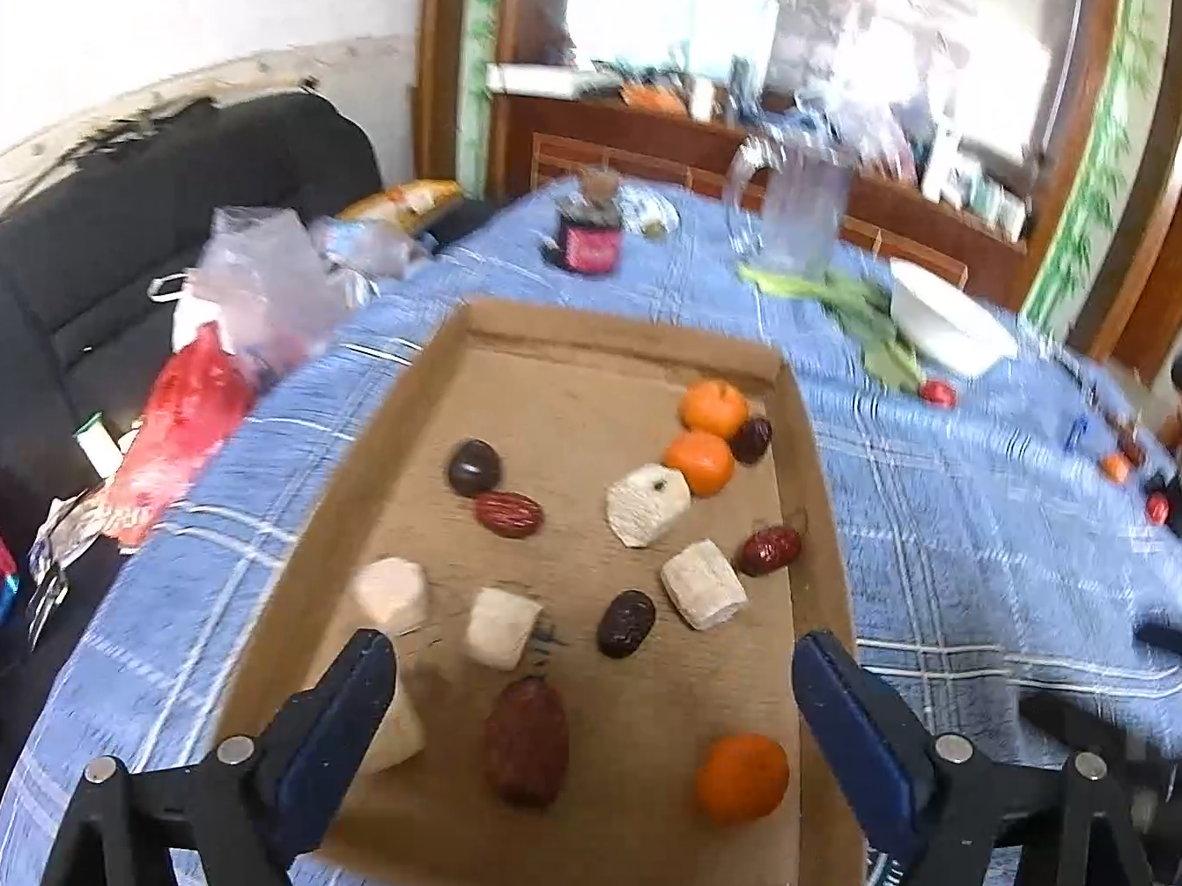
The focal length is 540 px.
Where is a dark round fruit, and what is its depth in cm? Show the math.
Position in the image: (472, 472)
Opposite edges: (447, 477), (498, 457)
Span in pixels = √((498 - 447)² + (477 - 457)²) = 55 px
Real span ≈ 2.6 cm
Depth = focal length × real span / span in pixels = 540 × 2.6 / 55 = 25.5 cm
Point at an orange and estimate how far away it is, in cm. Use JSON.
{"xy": [741, 782], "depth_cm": 14.8}
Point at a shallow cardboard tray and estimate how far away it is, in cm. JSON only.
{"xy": [575, 396], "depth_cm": 31.3}
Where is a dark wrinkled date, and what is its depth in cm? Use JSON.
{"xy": [771, 548], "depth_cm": 22.8}
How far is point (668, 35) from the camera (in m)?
0.944
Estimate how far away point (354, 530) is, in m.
0.216
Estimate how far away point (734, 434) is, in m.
0.287
